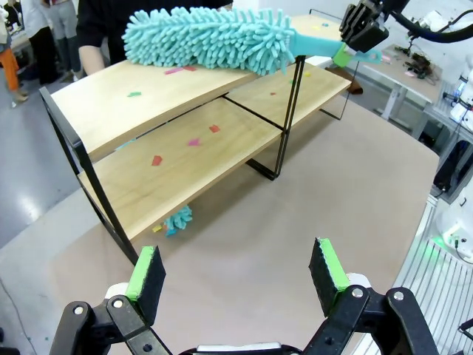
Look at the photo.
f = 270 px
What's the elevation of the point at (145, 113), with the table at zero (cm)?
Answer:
Approximately 34.3 cm.
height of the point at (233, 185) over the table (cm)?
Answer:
Approximately 0.0 cm.
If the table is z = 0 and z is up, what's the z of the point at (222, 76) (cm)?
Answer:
Approximately 34.4 cm.
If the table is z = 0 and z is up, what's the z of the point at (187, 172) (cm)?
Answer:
Approximately 16.2 cm.
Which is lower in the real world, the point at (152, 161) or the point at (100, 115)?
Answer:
The point at (152, 161).
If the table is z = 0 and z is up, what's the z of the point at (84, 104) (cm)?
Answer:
Approximately 34.3 cm.
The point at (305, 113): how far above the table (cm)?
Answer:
Approximately 16.2 cm.
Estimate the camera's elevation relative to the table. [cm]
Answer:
Approximately 52.0 cm.
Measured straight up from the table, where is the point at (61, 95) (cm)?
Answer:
Approximately 34.4 cm.
